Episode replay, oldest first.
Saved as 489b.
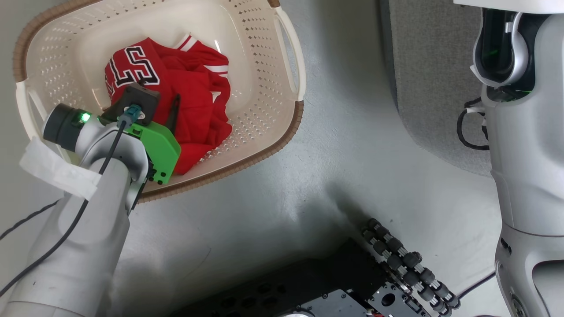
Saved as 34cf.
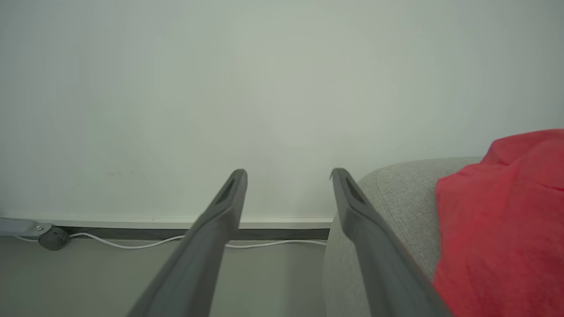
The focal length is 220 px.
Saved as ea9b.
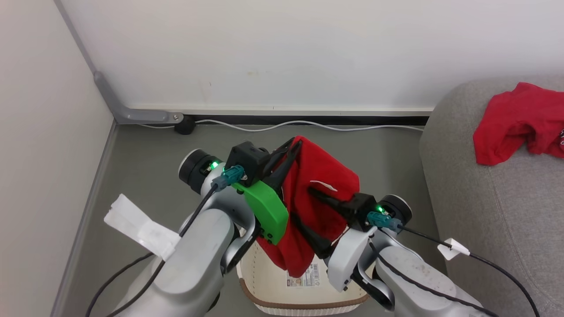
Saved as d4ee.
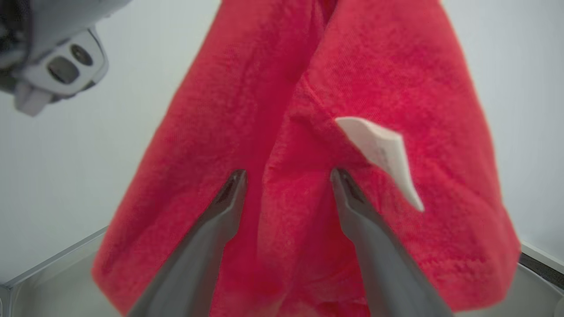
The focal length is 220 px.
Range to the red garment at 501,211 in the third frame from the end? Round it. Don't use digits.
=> Eleven centimetres
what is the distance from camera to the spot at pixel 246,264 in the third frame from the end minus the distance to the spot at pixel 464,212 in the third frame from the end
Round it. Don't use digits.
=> Thirty-two centimetres
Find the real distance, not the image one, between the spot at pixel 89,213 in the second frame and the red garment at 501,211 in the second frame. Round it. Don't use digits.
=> Sixty-nine centimetres
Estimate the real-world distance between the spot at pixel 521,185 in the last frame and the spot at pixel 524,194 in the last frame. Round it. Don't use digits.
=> Two centimetres
